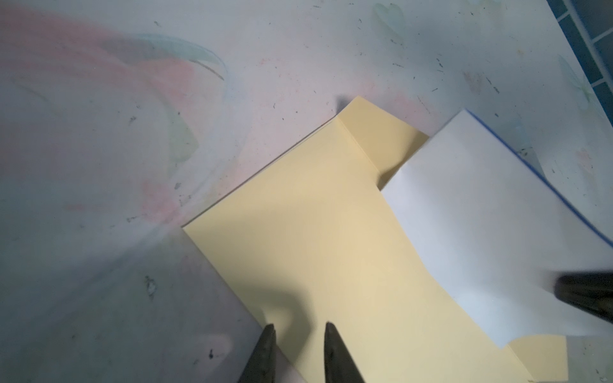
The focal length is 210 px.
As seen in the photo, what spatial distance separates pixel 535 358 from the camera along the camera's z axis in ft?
0.427

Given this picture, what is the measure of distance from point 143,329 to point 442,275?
15.9 centimetres

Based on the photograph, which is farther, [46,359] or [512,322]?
[512,322]

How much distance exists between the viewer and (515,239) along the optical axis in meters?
0.108

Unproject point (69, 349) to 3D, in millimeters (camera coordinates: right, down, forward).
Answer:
(-82, 47, 76)

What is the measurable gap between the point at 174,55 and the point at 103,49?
0.030 m

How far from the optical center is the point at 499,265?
0.382ft

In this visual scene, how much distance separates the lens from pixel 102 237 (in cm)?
8.7

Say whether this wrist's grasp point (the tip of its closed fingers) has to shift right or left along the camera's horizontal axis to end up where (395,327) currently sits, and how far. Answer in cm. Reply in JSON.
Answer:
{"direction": "right", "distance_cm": 5.5}

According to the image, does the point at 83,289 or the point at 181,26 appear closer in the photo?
the point at 83,289

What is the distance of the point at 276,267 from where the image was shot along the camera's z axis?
0.106 m

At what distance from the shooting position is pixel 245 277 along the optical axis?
0.329ft

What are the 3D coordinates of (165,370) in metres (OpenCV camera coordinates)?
(-0.052, 0.059, 0.084)

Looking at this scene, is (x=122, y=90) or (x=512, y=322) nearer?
(x=122, y=90)

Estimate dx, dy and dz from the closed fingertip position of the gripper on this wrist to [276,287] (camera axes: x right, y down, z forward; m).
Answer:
(-0.010, -0.016, 0.010)

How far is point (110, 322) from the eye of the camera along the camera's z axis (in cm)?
8.2

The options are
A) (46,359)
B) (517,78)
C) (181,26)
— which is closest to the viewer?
(46,359)

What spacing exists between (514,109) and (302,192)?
0.267 m

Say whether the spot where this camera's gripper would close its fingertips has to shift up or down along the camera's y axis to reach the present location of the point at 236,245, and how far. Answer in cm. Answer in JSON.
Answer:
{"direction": "up", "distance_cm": 3.5}

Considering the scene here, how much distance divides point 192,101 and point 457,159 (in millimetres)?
138

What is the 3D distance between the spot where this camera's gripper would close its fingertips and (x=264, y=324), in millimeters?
16

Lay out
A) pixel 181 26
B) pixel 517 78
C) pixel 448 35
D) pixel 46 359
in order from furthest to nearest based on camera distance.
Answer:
pixel 517 78
pixel 448 35
pixel 181 26
pixel 46 359

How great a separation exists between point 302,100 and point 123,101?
0.092 meters

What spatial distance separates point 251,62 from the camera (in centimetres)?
12.9

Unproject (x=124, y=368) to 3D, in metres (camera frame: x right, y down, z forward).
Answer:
(-0.065, 0.055, 0.080)

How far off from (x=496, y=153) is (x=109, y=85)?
18.2cm

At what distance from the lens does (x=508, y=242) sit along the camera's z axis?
11.0 cm
